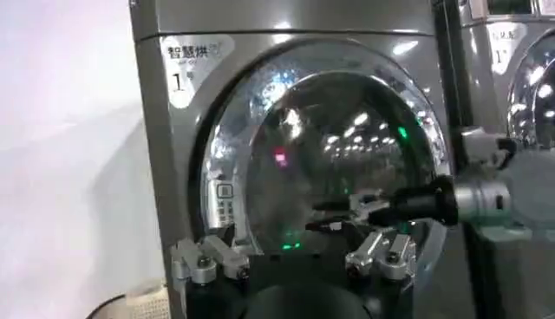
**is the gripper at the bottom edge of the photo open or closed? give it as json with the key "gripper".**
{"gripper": "open"}

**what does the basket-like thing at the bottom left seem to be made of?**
it looks like it's made of a pale woven material.

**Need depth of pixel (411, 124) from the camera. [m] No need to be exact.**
0.59 metres.

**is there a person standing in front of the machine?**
no, there's no person in view.

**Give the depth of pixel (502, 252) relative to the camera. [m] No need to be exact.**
0.69 metres.

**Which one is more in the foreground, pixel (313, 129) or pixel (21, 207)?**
Pixel (313, 129).

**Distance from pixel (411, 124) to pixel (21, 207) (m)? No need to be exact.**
1.29 metres.

